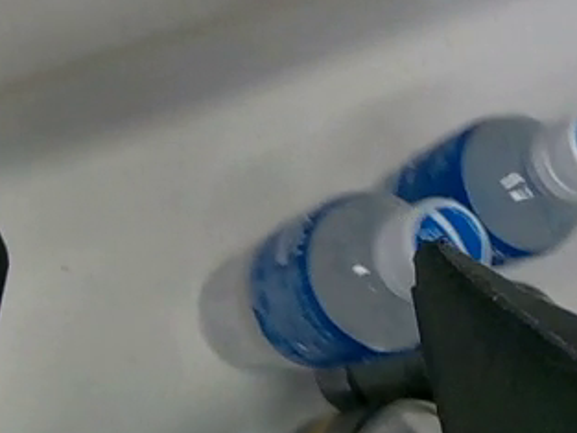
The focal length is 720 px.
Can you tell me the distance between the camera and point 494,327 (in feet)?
0.353

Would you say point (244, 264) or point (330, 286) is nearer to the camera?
point (330, 286)

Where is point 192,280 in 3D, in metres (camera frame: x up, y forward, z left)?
(-0.036, 0.408, 0.055)

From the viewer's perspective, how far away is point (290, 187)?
44.2cm

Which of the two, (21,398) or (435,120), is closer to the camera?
(21,398)

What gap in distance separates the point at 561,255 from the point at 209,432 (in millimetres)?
264

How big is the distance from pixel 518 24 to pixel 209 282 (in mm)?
306

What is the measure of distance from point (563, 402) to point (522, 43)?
49.1 cm

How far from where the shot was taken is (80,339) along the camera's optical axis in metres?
0.380

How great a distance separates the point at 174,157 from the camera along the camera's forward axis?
1.381ft

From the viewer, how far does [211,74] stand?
441 mm

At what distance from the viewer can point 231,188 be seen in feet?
1.407

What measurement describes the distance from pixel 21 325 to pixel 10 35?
0.488ft

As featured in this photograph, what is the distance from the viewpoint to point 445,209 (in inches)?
9.09

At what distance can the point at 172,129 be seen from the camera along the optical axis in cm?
42.4

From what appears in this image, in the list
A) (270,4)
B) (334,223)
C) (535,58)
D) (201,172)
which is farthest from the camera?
(535,58)

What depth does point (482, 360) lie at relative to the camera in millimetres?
113

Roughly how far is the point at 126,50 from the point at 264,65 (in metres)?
0.115

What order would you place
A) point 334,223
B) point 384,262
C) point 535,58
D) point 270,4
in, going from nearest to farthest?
1. point 384,262
2. point 334,223
3. point 270,4
4. point 535,58

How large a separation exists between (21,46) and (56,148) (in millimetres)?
74

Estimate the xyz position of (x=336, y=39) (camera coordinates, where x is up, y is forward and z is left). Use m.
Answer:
(0.118, 0.479, -0.032)

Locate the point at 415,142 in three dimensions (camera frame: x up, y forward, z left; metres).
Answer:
(0.049, 0.481, -0.083)

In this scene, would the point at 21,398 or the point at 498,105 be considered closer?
the point at 21,398
